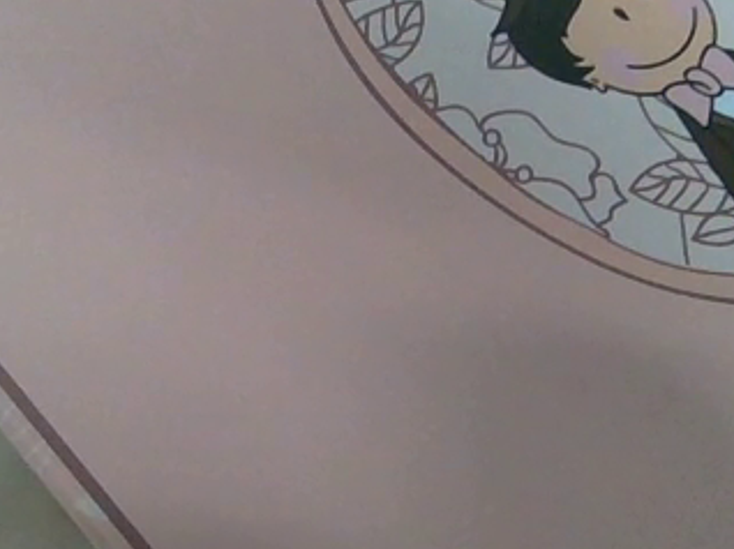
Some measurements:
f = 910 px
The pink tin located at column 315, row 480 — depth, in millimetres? 100 mm.
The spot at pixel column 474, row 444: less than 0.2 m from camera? Yes.
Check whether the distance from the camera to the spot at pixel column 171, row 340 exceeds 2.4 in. Yes.
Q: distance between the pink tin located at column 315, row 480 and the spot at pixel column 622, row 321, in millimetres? 44 mm.
